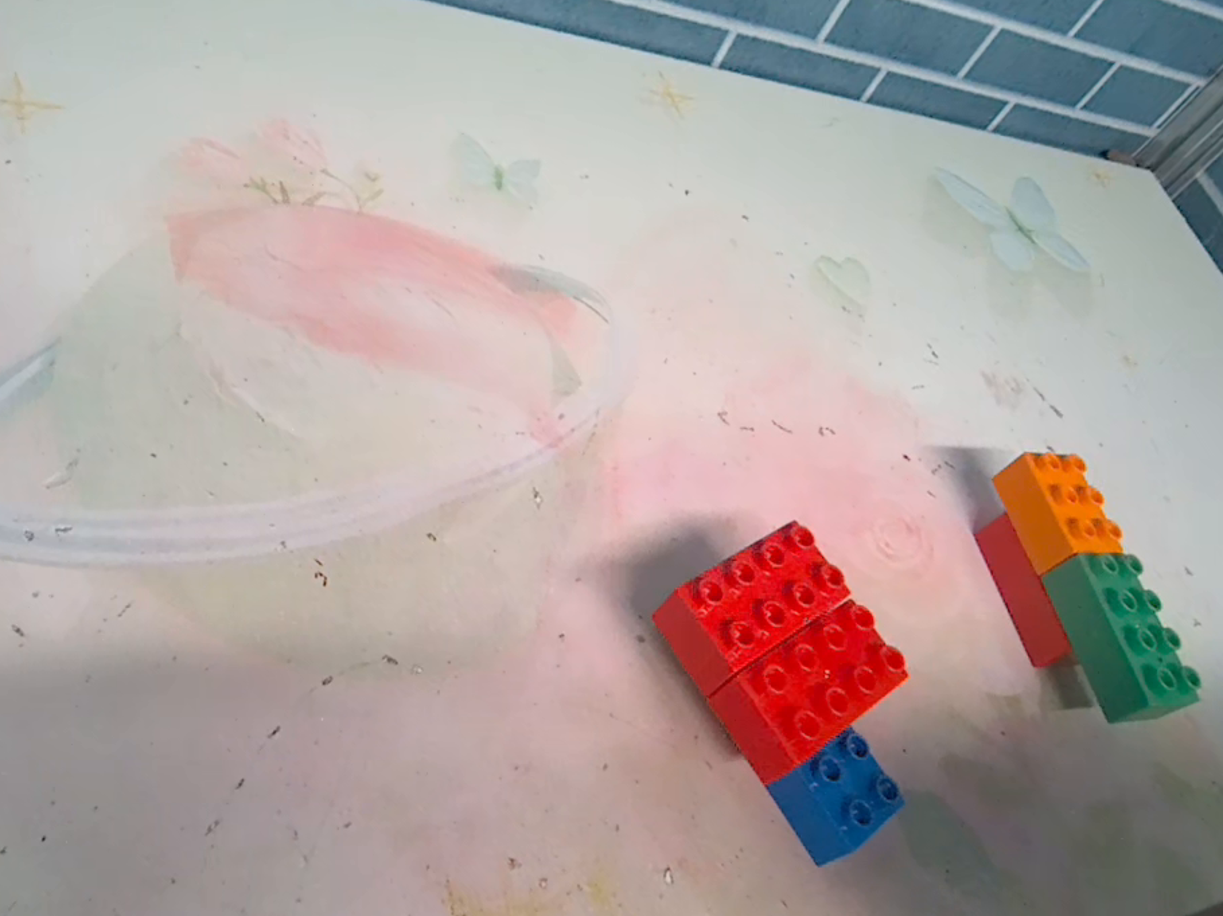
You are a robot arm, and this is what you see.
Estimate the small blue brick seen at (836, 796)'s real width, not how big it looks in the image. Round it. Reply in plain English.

The breadth of the small blue brick seen at (836, 796) is about 0.03 m.

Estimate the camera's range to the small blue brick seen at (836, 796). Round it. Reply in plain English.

The camera's distance to the small blue brick seen at (836, 796) comes out to 0.29 m.

